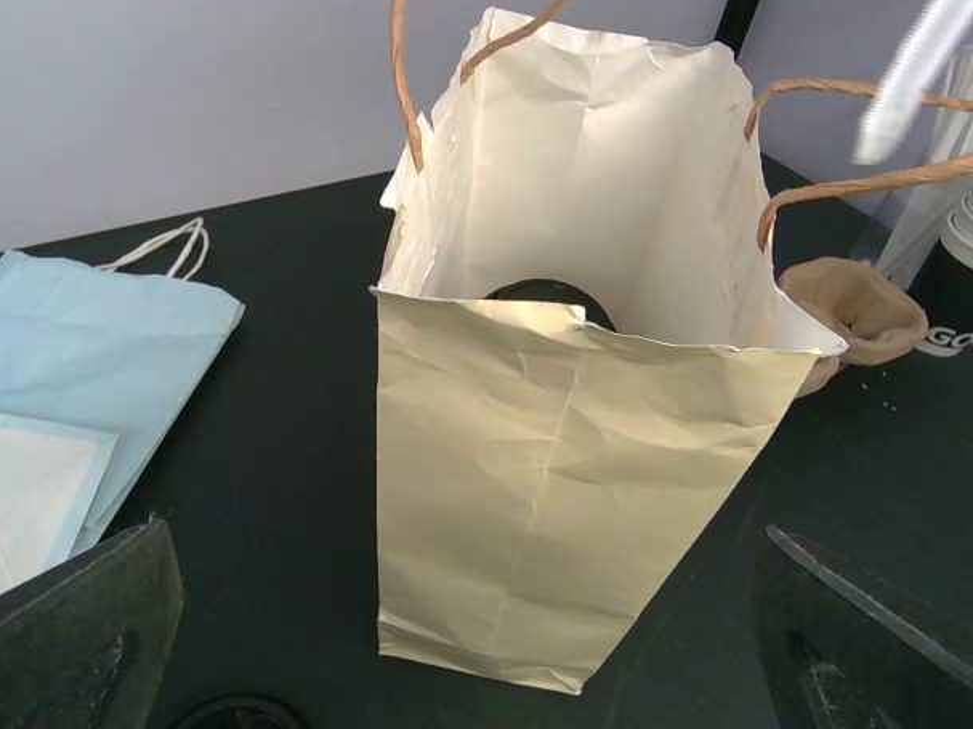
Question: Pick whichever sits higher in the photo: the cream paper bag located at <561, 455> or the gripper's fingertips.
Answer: the cream paper bag located at <561, 455>

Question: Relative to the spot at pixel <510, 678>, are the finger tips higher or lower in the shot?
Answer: higher

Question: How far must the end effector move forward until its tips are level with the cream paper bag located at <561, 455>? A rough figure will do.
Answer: 87 millimeters

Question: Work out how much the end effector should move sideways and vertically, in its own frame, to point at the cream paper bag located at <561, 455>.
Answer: right: 29 millimeters, down: 41 millimeters

